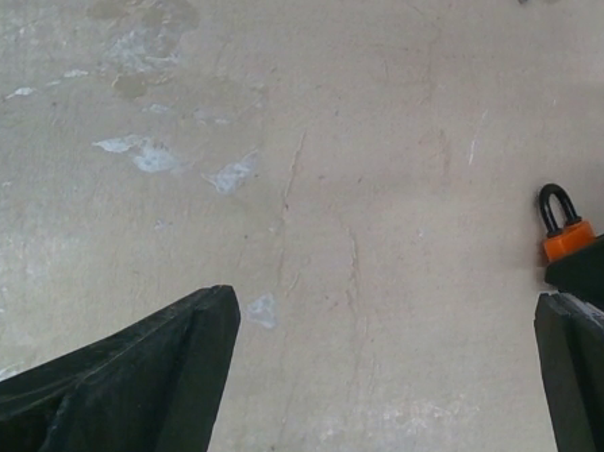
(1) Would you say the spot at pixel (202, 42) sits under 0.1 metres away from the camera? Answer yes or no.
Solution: no
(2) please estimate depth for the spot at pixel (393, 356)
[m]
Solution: 0.324
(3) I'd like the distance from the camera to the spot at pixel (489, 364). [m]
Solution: 0.338
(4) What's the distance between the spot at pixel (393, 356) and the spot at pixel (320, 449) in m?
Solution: 0.062
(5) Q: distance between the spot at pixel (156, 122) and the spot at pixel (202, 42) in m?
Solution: 0.046
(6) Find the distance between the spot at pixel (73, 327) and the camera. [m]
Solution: 0.287
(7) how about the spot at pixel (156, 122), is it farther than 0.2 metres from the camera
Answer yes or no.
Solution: yes
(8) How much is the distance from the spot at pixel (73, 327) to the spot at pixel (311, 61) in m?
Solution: 0.173
